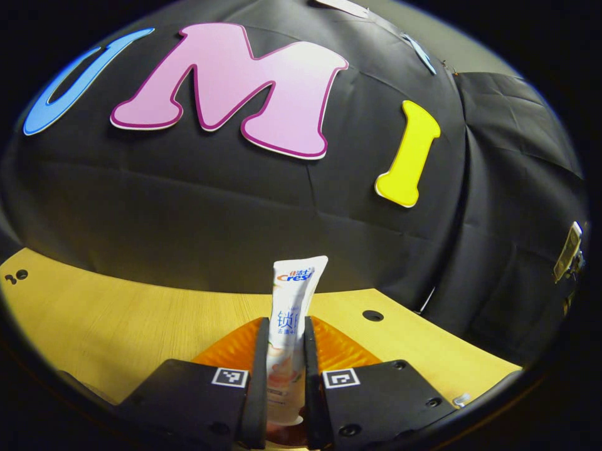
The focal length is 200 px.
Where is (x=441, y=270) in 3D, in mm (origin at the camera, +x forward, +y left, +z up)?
(602, -532, -184)

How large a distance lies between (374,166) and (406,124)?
17.2 cm

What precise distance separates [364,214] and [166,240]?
381 mm

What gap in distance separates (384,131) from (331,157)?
0.159 m

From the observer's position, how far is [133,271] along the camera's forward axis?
0.270 metres

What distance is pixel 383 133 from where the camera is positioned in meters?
0.362

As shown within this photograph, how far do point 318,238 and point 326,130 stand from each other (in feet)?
0.747

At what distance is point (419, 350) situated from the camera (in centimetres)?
26.5

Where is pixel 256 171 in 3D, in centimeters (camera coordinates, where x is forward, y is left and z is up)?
(29.5, 6.7, 9.6)

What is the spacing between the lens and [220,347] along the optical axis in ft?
0.268

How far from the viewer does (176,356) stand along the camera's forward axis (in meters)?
0.172

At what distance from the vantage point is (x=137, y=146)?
0.201 m

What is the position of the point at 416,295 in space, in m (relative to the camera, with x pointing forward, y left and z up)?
(0.644, -0.452, -0.301)

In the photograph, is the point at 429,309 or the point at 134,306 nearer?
the point at 134,306

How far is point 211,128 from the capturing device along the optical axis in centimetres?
24.0

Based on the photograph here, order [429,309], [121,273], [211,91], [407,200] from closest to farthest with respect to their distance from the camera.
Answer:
[211,91] < [121,273] < [407,200] < [429,309]

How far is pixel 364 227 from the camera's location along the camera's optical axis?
42.0 centimetres

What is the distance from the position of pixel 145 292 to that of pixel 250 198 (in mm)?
283

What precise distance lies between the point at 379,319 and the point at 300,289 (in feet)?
1.155

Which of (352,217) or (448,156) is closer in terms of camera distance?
(352,217)

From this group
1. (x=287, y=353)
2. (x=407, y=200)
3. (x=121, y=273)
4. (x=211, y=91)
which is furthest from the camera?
(x=407, y=200)

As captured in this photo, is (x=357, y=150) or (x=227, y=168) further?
(x=357, y=150)

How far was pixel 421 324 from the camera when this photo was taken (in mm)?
365
